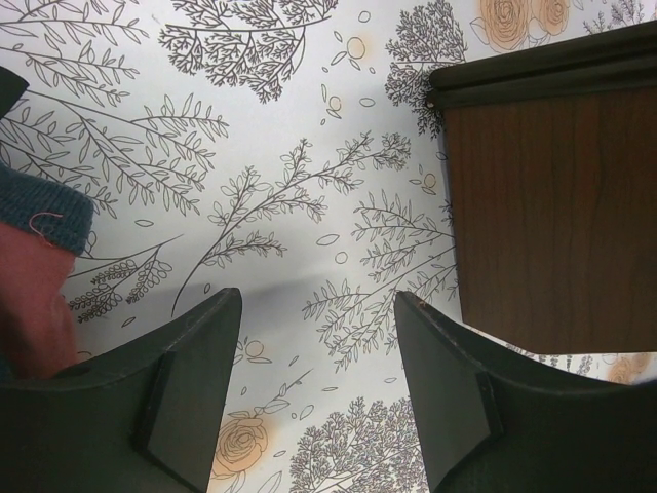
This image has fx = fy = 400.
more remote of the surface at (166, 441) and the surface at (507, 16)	the surface at (507, 16)
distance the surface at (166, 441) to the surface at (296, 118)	12.5 cm
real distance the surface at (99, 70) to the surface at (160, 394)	10.8 cm
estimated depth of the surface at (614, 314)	15.2 cm
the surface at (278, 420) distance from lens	18.2 cm
